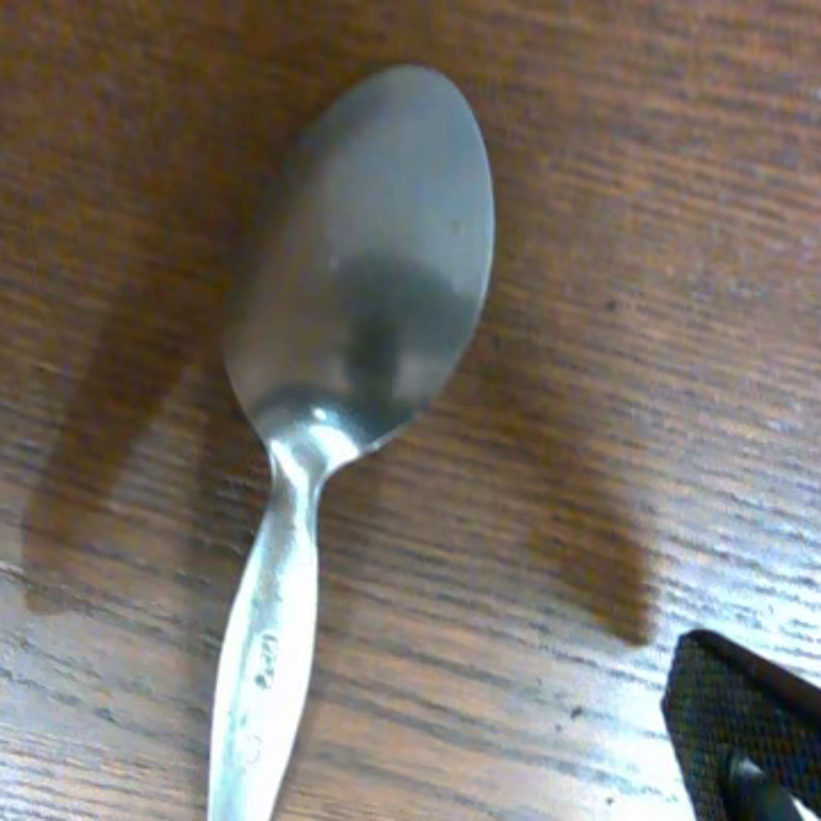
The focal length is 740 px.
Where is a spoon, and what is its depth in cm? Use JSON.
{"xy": [368, 249], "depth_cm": 8.3}
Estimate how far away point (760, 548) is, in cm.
9.7
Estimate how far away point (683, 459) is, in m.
0.095
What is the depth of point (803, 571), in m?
0.098
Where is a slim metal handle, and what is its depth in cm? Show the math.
Location: (265, 660)
Endpoints: (226, 635), (314, 651)
Span in pixels = sqrt((314 - 226)^2 + (651 - 635)^2) = 89 px
Real span ≈ 1.2 cm
Depth = focal length * real span / span in pixels = 740 * 1.2 / 89 = 10.0 cm
